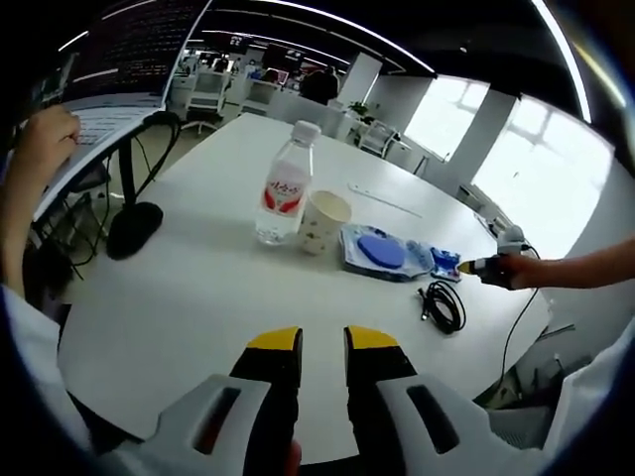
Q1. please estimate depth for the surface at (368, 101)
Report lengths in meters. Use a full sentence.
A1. Relative to the camera, the surface at (368, 101) sits at a depth of 5.357 meters.

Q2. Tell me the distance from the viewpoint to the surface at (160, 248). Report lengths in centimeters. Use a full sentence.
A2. Looking through the camera, the surface at (160, 248) is about 20.8 centimeters away.

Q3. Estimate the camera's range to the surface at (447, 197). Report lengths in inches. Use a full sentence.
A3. In camera coordinates, the surface at (447, 197) has a depth of 48.5 inches.

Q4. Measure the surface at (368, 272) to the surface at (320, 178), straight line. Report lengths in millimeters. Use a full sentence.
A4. The vector from the surface at (368, 272) to the surface at (320, 178) has a length of 311 millimeters.

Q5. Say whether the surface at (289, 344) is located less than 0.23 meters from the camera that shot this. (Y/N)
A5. Y

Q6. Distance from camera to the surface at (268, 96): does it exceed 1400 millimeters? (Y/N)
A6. Y

